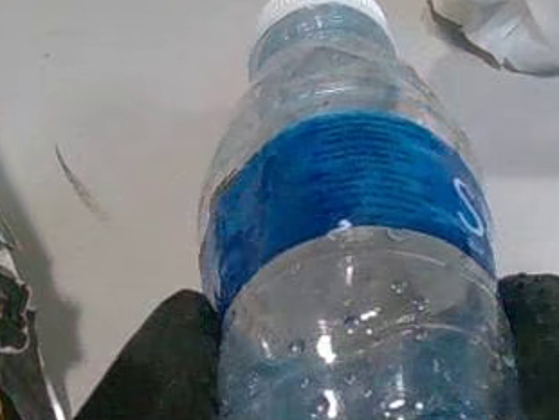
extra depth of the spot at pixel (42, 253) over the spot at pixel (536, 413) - 12.4 centimetres
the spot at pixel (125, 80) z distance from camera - 23.6 centimetres
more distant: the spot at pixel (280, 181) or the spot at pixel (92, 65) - the spot at pixel (92, 65)
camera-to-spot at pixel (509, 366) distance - 7.9 centimetres
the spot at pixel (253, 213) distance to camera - 9.8 centimetres
